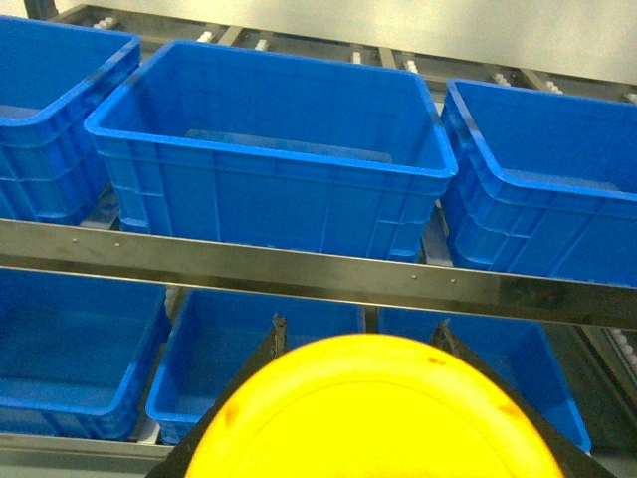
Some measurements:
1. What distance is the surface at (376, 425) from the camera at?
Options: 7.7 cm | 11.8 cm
7.7 cm
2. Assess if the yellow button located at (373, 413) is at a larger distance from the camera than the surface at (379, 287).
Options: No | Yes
No
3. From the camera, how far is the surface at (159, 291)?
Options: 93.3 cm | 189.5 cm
93.3 cm
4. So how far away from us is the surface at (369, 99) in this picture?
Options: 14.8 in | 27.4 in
27.4 in
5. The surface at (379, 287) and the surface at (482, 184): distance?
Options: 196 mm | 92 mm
196 mm
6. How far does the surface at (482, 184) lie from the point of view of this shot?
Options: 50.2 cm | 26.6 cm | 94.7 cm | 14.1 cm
50.2 cm
